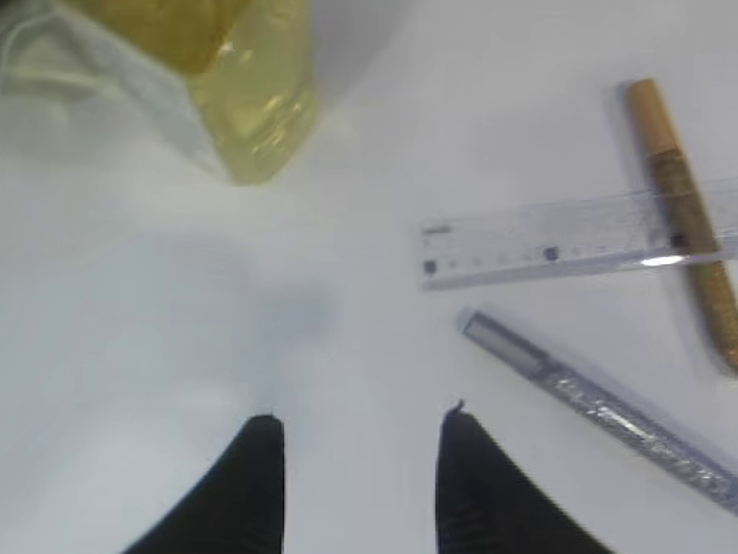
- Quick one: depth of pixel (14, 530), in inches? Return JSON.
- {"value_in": 10.7}
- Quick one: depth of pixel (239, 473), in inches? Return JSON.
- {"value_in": 3.7}
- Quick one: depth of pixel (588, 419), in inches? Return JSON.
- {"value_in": 11.2}
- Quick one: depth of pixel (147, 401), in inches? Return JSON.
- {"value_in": 11.0}
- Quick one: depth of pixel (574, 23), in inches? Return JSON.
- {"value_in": 12.2}
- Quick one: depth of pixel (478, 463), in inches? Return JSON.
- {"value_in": 3.9}
